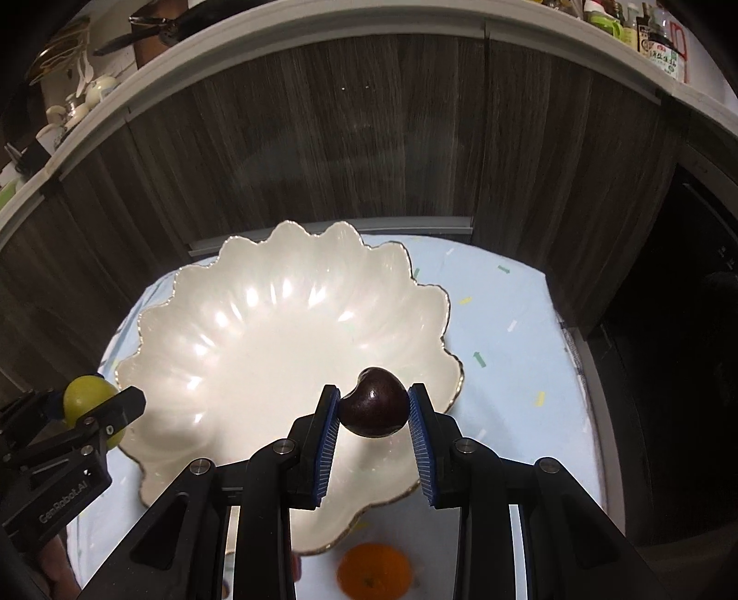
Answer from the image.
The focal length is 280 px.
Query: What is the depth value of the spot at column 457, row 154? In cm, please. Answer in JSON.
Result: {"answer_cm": 36.0}
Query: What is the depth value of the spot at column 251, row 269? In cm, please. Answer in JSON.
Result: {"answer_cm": 27.2}
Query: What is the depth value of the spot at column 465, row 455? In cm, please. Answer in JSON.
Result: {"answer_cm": 7.0}
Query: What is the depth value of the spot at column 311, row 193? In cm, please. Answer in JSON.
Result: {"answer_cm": 42.6}
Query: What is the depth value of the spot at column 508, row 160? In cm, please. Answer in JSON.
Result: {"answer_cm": 35.4}
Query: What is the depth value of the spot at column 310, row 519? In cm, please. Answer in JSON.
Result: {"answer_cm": 13.8}
